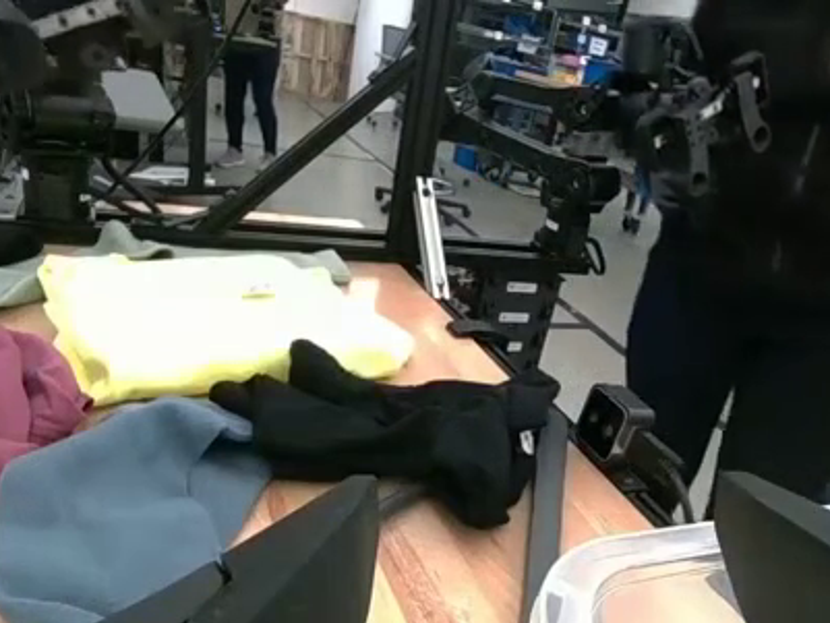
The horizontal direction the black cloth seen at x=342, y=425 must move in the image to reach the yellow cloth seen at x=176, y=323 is left.
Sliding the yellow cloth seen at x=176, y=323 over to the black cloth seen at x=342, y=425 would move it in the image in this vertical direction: down.
